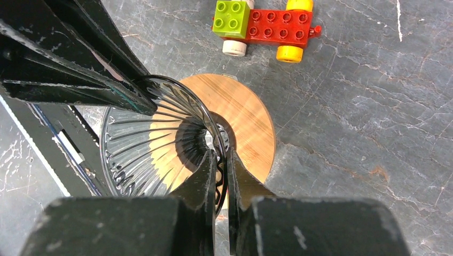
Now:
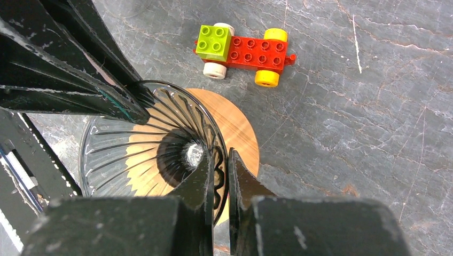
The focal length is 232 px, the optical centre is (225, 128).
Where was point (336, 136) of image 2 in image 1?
[367, 114]
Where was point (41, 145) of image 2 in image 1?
[83, 126]
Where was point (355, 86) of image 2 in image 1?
[392, 57]
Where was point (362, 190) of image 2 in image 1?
[393, 172]
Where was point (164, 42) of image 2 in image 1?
[183, 20]
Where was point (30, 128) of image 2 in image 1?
[72, 111]
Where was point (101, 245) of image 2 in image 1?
on the gripper
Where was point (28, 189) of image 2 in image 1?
[78, 164]
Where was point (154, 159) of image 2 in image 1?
[173, 143]
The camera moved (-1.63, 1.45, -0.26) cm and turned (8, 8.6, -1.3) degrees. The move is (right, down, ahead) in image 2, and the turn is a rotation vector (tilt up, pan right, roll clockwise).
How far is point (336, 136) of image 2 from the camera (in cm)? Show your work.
Same point in image 1: (367, 114)
Lens distortion: small
Corrected for the turn = (367, 114) rotated by (-8, -8.6, 1.3) degrees = (323, 149)
Shift in x = 323 - 336 = -13 px
Pixels from centre = 323 - 225 = 98 px
Depth = (focal length · move right - pixels from centre · move ahead) / shift = (232 · (-1.63) - 98 · (-0.26)) / (-13) = (-378.16 - (-25.48)) / (-13) = -352.68 / (-13) = 27.1 cm
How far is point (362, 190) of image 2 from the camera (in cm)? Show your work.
Same point in image 1: (393, 172)
Lens distortion: small
Corrected for the turn = (393, 172) rotated by (-8, -8.6, 1.3) degrees = (348, 204)
Shift in x = 348 - 362 = -14 px
Pixels from centre = 348 - 225 = 123 px
Depth = (focal length · move right - pixels from centre · move ahead) / shift = (232 · (-1.63) - 123 · (-0.26)) / (-14) = (-378.16 - (-31.98)) / (-14) = -346.18 / (-14) = 24.7 cm
